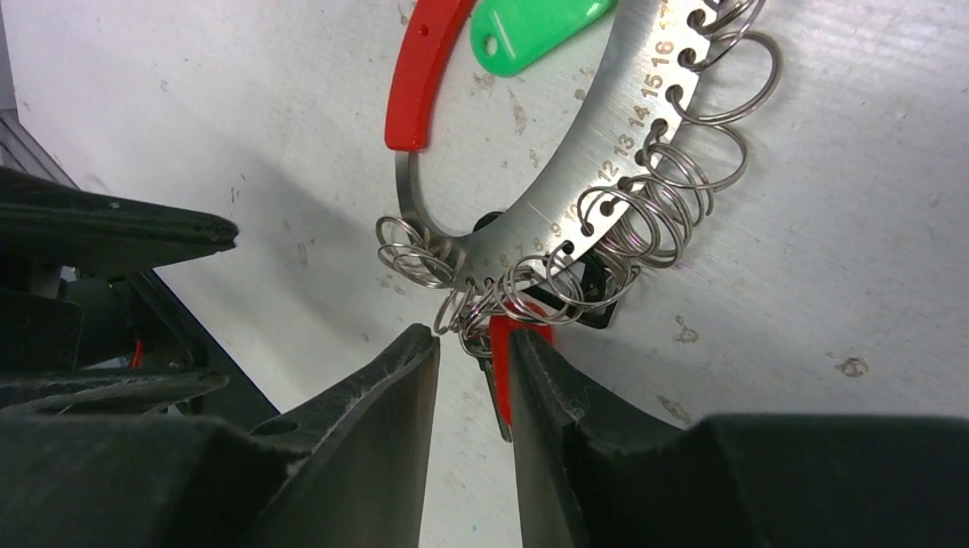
Prompt: right of the claw: the green key located at (x=519, y=27)?
A) No
B) Yes
Response: B) Yes

Prompt: Robot, how far forward along the gripper's pointing direction is the green key located at (x=519, y=27) from your fingertips?
A) 118 mm
B) 84 mm
C) 59 mm
Response: C) 59 mm

